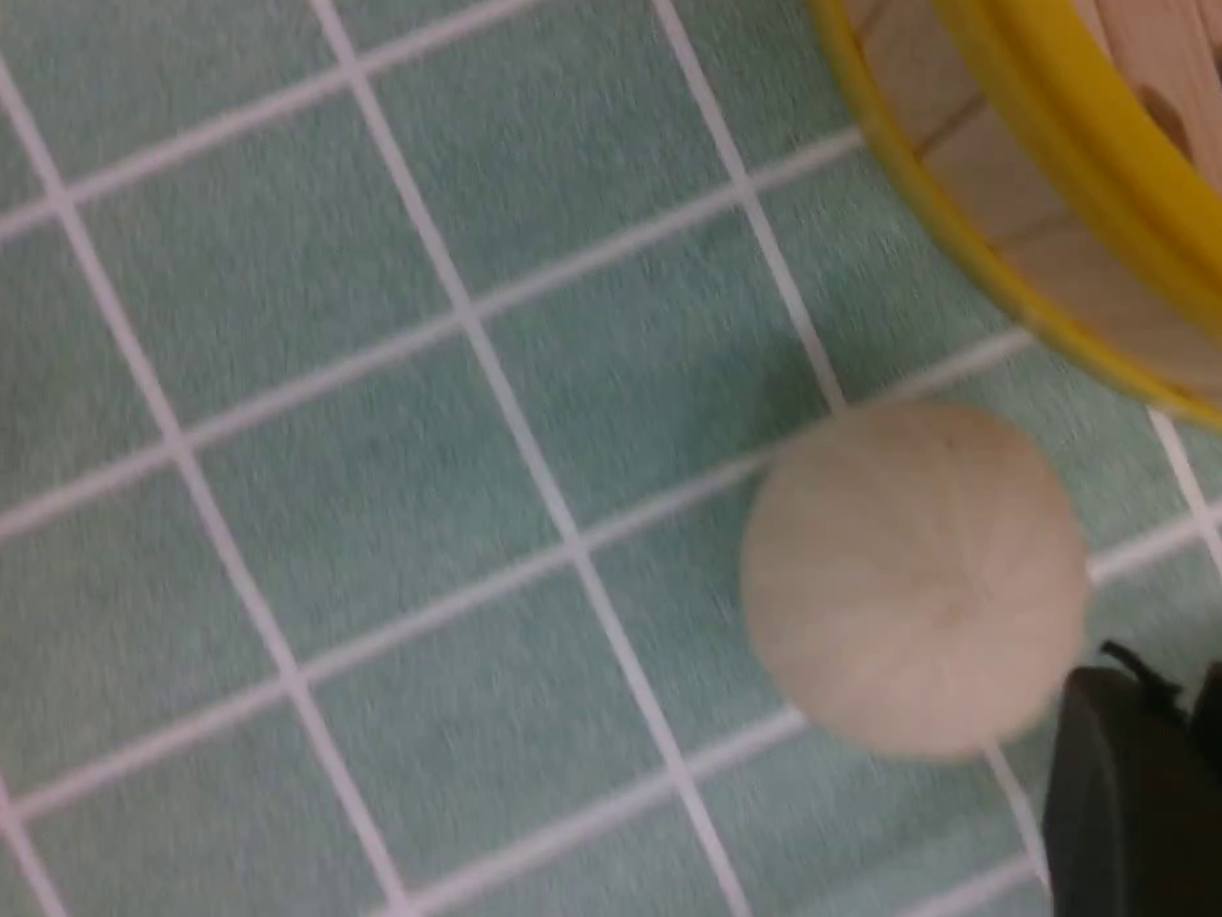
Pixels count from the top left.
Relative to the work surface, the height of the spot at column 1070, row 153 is 2.3 inches.
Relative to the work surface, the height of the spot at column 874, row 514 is 1.1 inches.
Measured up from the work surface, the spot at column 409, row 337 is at 0.0 inches.
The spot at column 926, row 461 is 1.1 inches above the work surface.
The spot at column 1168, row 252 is 2.4 inches above the work surface.
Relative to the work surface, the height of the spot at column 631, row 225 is 0.0 inches.
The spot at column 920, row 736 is 1.1 inches above the work surface.
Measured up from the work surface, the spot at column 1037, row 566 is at 1.2 inches.
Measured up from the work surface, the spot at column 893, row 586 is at 1.3 inches.
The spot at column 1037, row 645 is 1.1 inches above the work surface.
